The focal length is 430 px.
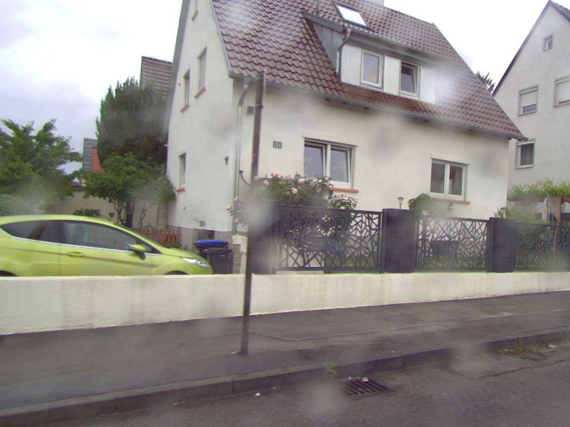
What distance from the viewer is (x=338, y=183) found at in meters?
11.8

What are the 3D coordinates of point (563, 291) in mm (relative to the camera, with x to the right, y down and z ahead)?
(6146, 1650, 8963)

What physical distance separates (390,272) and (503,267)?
3.02m

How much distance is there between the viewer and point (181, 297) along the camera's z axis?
5978 mm

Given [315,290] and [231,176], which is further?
[231,176]

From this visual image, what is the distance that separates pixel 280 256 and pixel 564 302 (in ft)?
18.0

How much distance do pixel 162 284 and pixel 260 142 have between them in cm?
552

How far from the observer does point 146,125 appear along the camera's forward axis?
18214mm

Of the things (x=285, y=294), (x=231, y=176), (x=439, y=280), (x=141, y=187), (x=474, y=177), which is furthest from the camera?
(x=141, y=187)

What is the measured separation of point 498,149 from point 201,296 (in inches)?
492

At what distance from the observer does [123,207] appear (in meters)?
19.9

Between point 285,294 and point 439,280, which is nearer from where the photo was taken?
point 285,294

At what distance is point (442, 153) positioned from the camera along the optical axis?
13.3m

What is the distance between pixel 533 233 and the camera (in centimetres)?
1130

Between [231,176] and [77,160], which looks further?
[77,160]

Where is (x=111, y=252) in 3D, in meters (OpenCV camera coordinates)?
(-2.79, 0.60, 7.12)

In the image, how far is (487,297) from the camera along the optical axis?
831 cm

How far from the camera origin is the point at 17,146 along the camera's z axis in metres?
16.3

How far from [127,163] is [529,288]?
623 inches

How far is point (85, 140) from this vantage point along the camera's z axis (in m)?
63.5

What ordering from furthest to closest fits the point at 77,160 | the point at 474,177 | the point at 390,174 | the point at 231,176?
the point at 77,160
the point at 474,177
the point at 390,174
the point at 231,176

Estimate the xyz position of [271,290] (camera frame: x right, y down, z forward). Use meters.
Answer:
(-0.20, 1.12, 6.51)

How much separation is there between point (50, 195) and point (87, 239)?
10.8m
